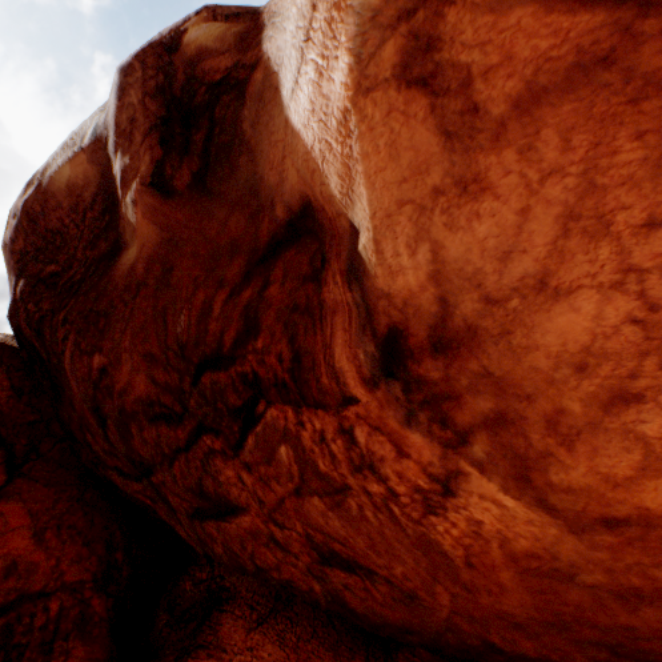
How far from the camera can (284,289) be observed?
18.9 ft

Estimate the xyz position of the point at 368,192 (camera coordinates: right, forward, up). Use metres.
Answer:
(0.34, 4.13, 1.33)

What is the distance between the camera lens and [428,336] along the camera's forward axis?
4140 millimetres

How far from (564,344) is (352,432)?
2387 millimetres

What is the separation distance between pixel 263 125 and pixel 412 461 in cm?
487

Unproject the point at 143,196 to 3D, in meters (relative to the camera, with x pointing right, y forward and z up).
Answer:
(-3.13, 6.86, 2.23)

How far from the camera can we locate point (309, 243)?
577cm

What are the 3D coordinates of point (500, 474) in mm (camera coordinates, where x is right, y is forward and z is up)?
(1566, 4116, -1347)

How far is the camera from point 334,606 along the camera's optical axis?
23.5 feet

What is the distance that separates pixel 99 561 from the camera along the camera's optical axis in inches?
370

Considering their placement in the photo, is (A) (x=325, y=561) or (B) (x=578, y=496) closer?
(B) (x=578, y=496)

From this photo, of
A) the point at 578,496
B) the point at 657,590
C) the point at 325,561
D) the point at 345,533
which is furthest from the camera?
the point at 325,561

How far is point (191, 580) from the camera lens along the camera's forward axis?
8104mm

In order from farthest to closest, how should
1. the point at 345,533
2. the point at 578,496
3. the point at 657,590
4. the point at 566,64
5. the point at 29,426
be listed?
the point at 29,426 > the point at 345,533 > the point at 657,590 > the point at 578,496 > the point at 566,64

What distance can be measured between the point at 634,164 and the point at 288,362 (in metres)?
3.84

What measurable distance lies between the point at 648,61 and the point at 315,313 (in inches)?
146

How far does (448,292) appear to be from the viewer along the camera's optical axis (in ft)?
12.8

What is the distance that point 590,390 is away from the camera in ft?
11.7

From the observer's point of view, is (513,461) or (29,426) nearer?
(513,461)

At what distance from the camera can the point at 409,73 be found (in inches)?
148

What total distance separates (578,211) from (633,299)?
75 centimetres

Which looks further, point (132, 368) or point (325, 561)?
point (132, 368)

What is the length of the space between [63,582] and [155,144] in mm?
9062
